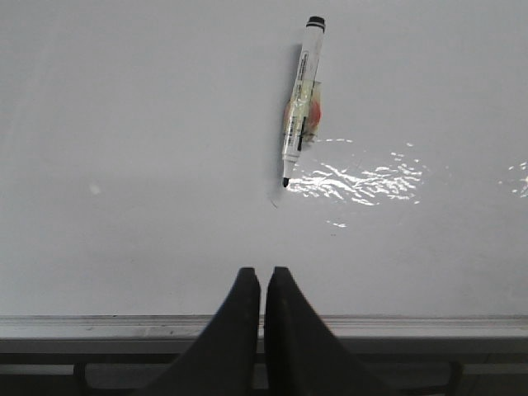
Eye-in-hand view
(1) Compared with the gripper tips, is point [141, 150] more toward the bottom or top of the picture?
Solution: top
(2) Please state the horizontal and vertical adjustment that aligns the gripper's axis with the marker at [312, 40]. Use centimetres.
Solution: 4.1 to the right, 6.3 up
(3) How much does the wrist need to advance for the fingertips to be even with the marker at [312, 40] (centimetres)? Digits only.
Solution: 24.1
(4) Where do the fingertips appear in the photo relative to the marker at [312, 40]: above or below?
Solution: below
